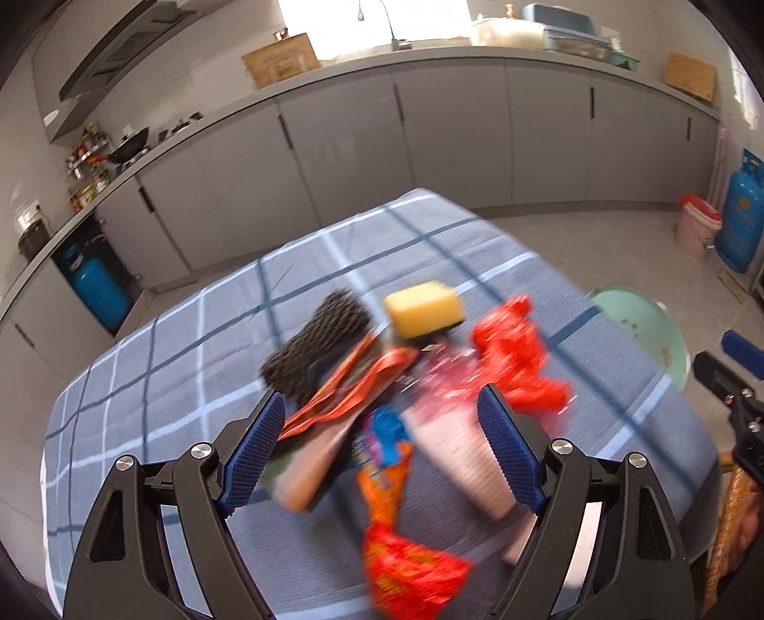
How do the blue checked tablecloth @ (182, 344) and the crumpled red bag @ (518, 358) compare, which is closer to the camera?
The crumpled red bag.
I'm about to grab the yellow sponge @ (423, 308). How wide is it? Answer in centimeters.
Approximately 6 cm.
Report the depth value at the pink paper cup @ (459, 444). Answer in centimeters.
Approximately 17 cm.
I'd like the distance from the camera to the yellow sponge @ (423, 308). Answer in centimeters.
Approximately 22 cm.
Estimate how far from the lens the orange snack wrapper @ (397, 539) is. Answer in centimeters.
Approximately 13 cm.
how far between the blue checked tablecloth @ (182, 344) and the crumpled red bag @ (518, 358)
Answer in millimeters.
Approximately 380 mm.
